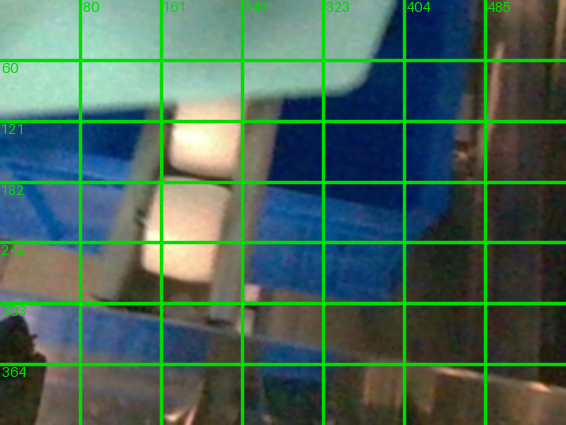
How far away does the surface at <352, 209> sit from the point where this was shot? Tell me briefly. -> Approximately 50.2 centimetres.
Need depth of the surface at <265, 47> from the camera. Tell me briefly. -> 22.3 centimetres.
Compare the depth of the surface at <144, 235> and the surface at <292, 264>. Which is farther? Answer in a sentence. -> The more distant is the surface at <292, 264>.
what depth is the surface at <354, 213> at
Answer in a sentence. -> That's 50.3 centimetres.
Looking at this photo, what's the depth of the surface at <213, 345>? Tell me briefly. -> 22.0 centimetres or so.
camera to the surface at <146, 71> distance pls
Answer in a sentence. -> It's roughly 22.4 centimetres from the lens.
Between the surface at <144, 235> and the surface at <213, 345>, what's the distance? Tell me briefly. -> About 4.9 centimetres, straight-line.
